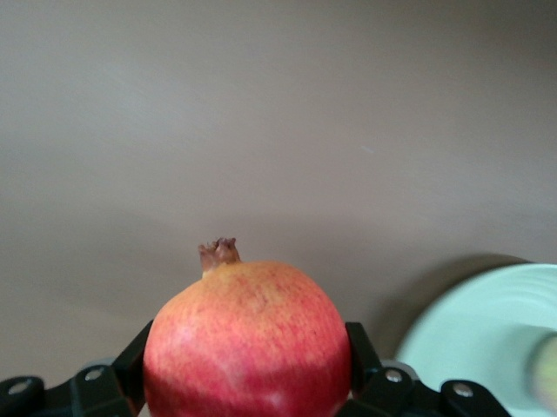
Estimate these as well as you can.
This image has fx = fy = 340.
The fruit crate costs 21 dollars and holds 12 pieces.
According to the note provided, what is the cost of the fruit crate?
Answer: 21 dollars
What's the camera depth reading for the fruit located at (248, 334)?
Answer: around 11.0 centimetres
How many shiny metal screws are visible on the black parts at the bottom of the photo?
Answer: Four screws
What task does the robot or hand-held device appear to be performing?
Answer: Grasping a pomegranate
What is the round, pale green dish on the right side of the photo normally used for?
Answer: It is normally used for holding or serving food.
